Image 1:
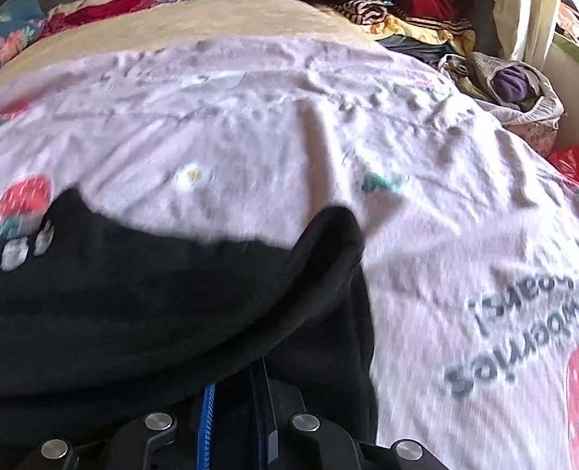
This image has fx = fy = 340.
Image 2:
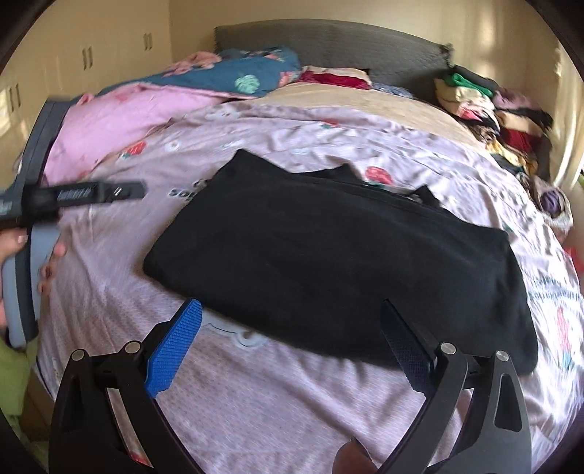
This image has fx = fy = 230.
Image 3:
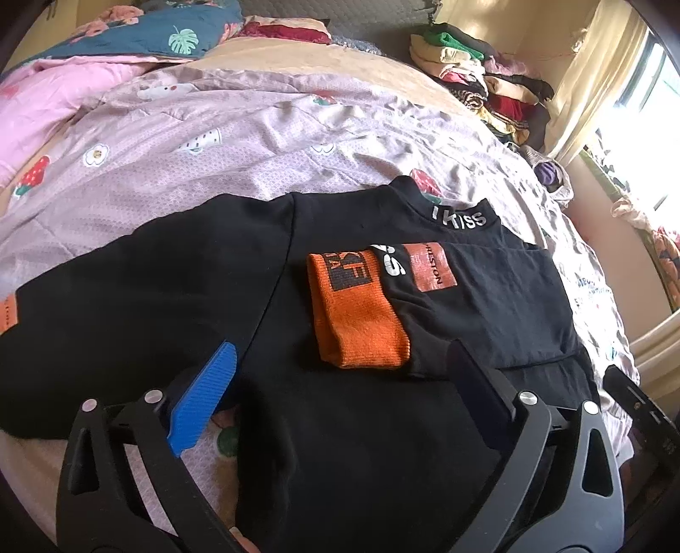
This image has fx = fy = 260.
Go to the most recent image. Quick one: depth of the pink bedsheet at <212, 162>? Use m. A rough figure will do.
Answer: approximately 0.22 m
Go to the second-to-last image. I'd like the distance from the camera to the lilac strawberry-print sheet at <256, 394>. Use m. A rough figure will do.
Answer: approximately 0.13 m
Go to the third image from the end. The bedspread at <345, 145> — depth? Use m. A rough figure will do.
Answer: approximately 0.27 m
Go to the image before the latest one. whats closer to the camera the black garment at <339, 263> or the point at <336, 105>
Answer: the black garment at <339, 263>
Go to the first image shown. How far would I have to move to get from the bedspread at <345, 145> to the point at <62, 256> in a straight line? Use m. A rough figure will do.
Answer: approximately 0.23 m
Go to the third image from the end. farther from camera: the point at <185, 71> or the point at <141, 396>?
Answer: the point at <185, 71>
